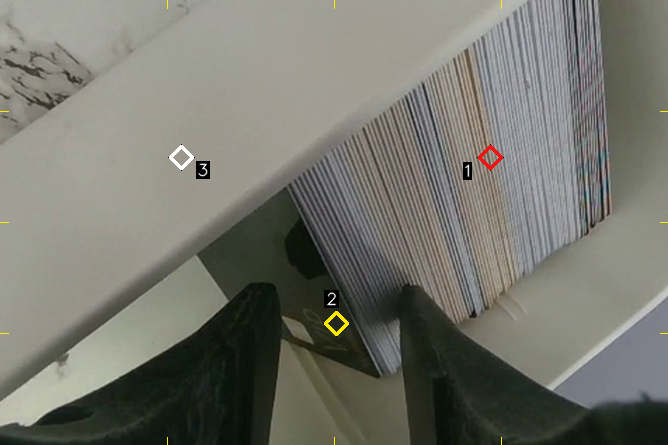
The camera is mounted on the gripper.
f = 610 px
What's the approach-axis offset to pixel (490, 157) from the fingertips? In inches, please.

0.7 inches.

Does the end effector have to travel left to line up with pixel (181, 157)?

Yep.

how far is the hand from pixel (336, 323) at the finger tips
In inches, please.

0.4 inches.

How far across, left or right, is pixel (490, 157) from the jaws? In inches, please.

1.4 inches right.

